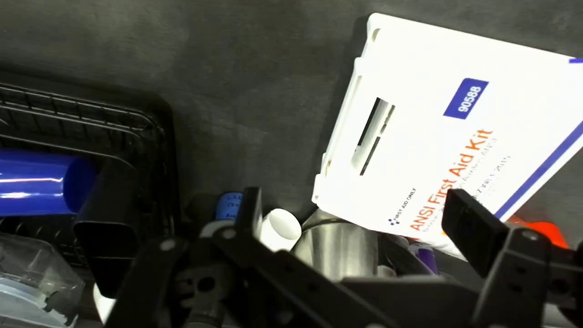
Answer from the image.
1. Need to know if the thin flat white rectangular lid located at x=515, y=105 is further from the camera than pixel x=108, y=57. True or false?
false
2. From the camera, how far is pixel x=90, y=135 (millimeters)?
It's 370 millimeters away.
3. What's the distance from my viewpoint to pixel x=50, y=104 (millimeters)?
That's 346 millimeters.
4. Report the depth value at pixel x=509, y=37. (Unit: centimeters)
It's roughly 30.9 centimeters from the lens.
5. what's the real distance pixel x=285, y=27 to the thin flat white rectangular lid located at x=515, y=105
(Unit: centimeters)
My estimate is 21.0 centimeters.
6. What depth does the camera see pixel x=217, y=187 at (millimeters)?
The depth is 479 millimeters.
